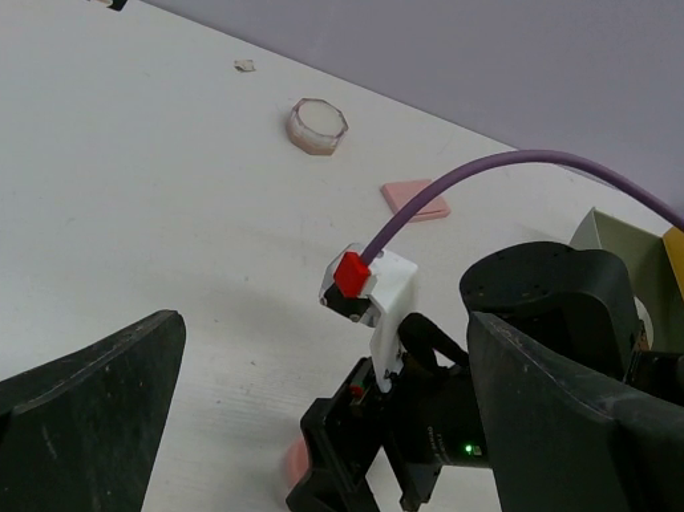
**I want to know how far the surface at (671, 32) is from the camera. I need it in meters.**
Depth: 0.624 meters.

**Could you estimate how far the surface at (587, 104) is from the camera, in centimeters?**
71.1 centimeters.

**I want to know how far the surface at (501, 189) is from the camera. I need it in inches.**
27.7 inches or so.

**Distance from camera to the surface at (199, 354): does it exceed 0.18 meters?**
Yep

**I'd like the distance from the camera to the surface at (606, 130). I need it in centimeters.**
74.3 centimeters.

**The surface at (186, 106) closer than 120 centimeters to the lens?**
Yep

